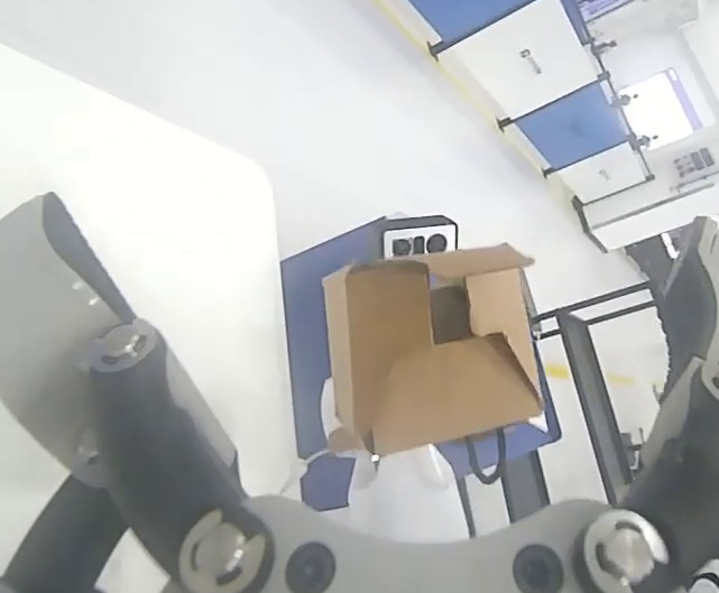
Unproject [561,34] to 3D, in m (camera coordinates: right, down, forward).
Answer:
(1.701, -2.206, 4.111)

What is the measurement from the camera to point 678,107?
5683 mm

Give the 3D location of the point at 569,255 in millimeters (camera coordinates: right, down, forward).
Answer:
(2316, -435, 5755)

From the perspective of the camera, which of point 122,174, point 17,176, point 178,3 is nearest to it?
point 17,176

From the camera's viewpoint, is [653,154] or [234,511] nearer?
[234,511]

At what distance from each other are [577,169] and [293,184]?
4.96 metres

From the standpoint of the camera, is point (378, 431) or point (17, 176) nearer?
point (378, 431)

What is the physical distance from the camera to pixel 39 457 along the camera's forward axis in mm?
529

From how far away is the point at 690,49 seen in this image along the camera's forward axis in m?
5.50

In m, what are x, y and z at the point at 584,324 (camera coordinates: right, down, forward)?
(0.869, 0.116, 2.037)

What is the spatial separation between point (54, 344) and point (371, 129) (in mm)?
2992

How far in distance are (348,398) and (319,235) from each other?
2033mm

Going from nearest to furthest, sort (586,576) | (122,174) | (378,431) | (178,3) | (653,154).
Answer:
1. (586,576)
2. (378,431)
3. (122,174)
4. (178,3)
5. (653,154)

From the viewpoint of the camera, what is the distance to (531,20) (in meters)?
3.96

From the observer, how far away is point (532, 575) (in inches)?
2.56

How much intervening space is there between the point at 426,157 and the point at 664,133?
408.9 cm

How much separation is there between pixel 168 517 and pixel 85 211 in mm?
629

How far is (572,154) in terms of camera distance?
5830 mm

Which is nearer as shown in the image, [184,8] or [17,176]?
[17,176]

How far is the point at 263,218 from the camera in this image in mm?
872

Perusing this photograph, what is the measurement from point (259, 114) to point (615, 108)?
4.36 metres

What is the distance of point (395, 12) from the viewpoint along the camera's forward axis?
3.76 m

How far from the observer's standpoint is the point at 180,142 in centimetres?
76.3
